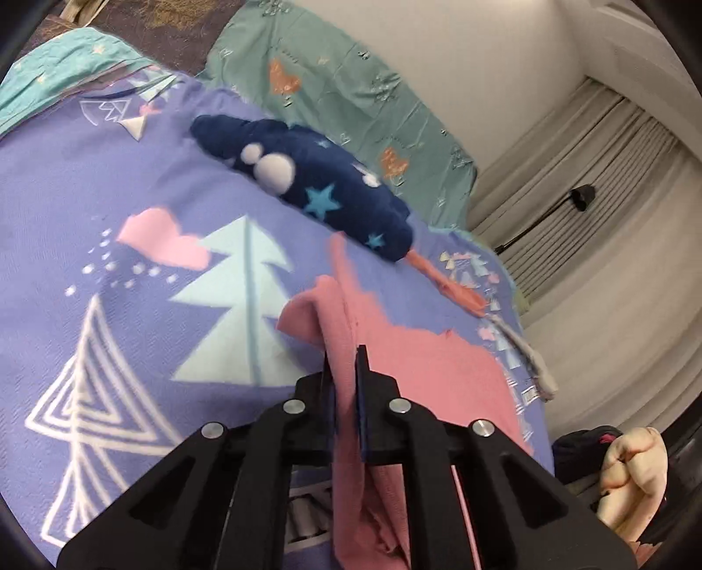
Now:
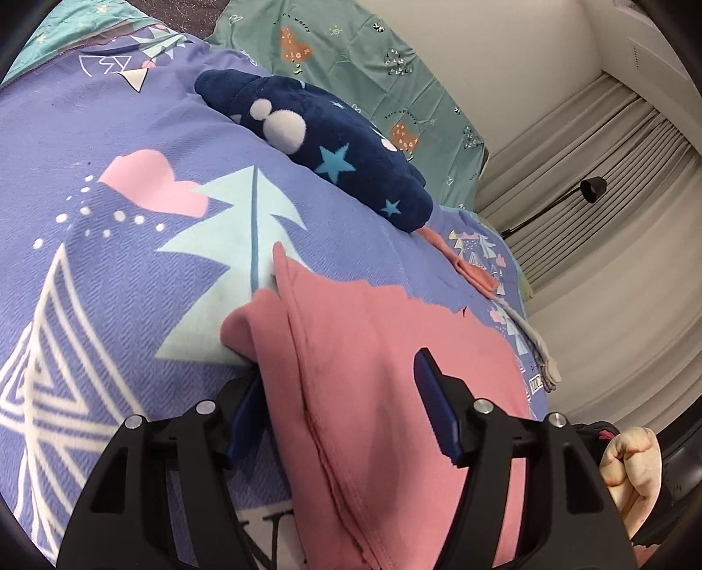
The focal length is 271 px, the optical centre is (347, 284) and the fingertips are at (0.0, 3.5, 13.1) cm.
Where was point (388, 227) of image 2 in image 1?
[371, 260]
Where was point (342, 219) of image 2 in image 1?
[327, 259]
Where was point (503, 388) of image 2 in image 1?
[487, 403]
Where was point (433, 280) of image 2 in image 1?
[415, 307]
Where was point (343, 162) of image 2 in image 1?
[328, 202]
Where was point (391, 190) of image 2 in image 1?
[373, 226]
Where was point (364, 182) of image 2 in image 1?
[348, 218]
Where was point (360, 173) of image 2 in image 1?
[344, 211]
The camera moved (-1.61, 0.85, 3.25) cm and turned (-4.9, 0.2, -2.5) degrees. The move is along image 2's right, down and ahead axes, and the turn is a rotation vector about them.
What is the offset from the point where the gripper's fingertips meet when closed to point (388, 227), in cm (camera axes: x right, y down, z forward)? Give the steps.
Same point in image 1: (371, 260)
Lens distortion: too large to triangulate
Depth by eye ≈ 32.1 cm
Right of the camera ≈ 5.0 cm
Down from the camera ≈ -7.0 cm
Offset = (right, down, depth) - fingertips = (5.0, -7.0, 32.1) - (0.0, 3.5, 13.1) = (5.0, -10.5, 19.0) cm
Is that point where the fingertips would close? no
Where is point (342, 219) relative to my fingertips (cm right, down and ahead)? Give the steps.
Same point in image 1: (327, 259)
Lens distortion: small
With the camera's turn undone = (327, 259) rotated by (4.9, -0.2, 2.5) degrees = (327, 234)
Parallax in x = 327 - 342 = -15 px
Pixels from centre = 327 - 347 = -20 px
Depth = (focal length × move right - pixels from centre × move ahead) / parallax = (271 × (-1.61) - (-20) × 3.25) / (-15) = (-436.31 - (-65)) / (-15) = -371.31 / (-15) = 24.8 cm
Right of the camera ≈ -0.4 cm
Down from the camera ≈ -6.1 cm
Offset = (right, down, depth) - fingertips = (-0.4, -6.1, 24.8) - (0.0, 3.5, 13.1) = (-0.4, -9.6, 11.7) cm
Is that point where the fingertips would close? no
